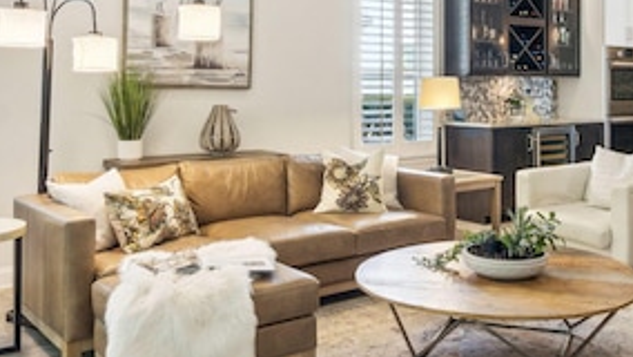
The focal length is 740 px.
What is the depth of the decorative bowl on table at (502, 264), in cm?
320.3
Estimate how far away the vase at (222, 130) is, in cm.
508.6
